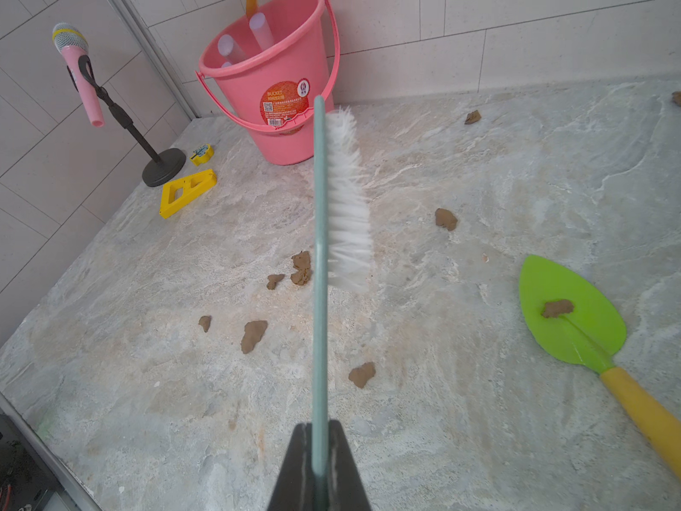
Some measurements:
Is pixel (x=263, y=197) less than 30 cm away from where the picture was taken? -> No
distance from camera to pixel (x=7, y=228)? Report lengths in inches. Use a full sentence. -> The camera is separated from pixel (x=7, y=228) by 20.4 in.
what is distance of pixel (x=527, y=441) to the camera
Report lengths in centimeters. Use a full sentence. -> Pixel (x=527, y=441) is at a depth of 24.4 cm.
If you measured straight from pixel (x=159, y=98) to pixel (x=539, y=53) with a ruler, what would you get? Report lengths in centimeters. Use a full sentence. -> A string stretched from pixel (x=159, y=98) to pixel (x=539, y=53) would measure 83.0 cm.
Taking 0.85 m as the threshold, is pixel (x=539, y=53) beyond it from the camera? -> No
